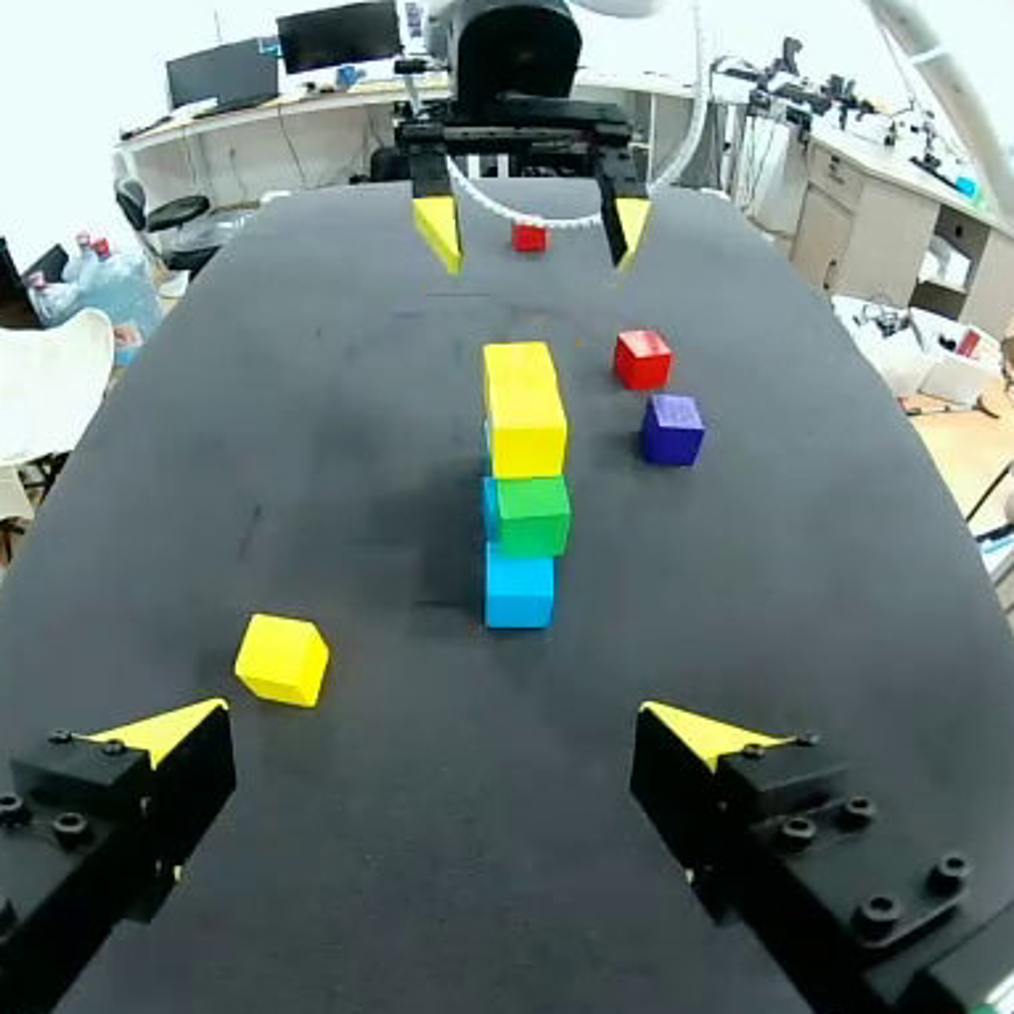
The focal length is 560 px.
Operator: Compared to 5 centimeters, is the blue cube @ 520,581 wider?
(a) No
(b) Yes
Robot: a
Operator: width check, the green cube @ 530,501 vs 7 centimeters: is it wider
(a) No
(b) Yes
Robot: a
Operator: If I'm looking through this camera, how far away is the blue cube @ 520,581?
(a) 25 centimeters
(b) 59 centimeters
(c) 38 centimeters
Robot: a
Operator: At what distance from the camera does the yellow cube @ 284,652 appear?
(a) 23 centimeters
(b) 11 centimeters
Robot: a
Operator: which one is more distant the red cube @ 644,356 or the green cube @ 530,501
(a) the green cube
(b) the red cube
Robot: b
